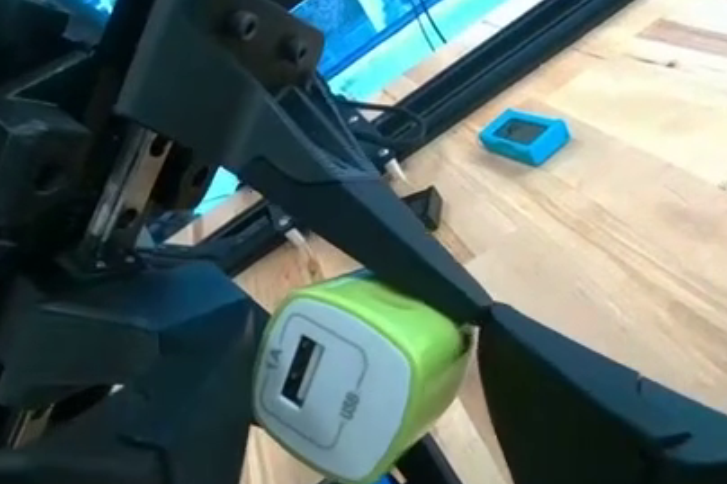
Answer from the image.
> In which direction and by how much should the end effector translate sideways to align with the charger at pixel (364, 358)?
Left: 0.4 cm.
